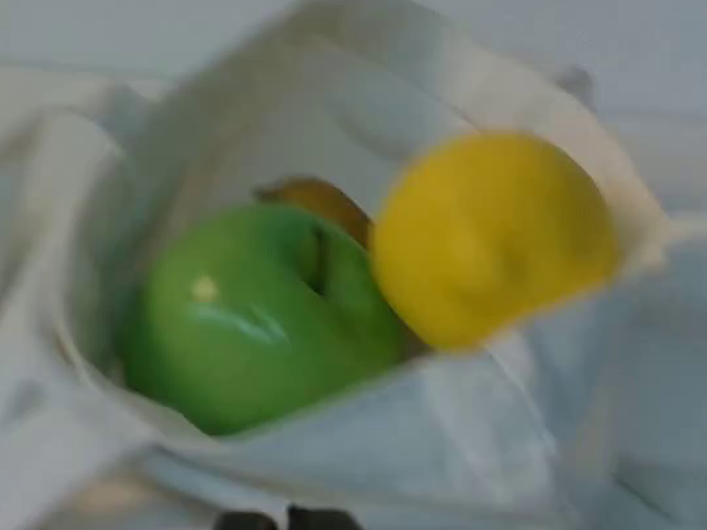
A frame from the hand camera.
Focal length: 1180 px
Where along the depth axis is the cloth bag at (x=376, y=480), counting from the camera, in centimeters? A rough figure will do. 26
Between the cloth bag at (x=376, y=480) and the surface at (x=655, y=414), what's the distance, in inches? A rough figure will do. 6
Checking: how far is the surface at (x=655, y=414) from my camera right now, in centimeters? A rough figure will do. 40
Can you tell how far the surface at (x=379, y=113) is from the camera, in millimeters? 435
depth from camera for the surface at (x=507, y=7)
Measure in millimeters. 550
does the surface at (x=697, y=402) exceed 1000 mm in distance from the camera no
